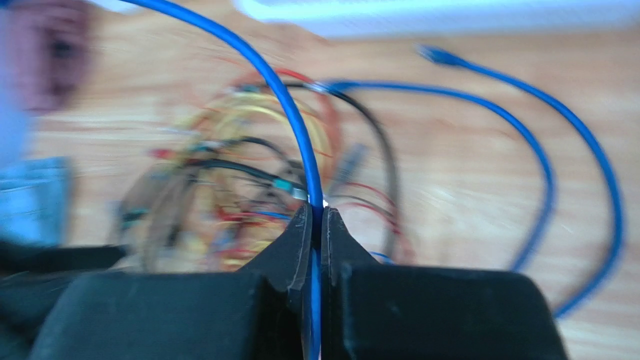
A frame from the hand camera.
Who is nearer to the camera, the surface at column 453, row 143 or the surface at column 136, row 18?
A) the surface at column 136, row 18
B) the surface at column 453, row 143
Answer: B
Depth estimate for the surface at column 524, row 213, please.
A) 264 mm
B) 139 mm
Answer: A
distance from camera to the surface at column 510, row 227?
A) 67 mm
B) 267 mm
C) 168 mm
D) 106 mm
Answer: B
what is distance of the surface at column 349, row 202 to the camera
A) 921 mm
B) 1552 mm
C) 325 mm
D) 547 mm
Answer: C
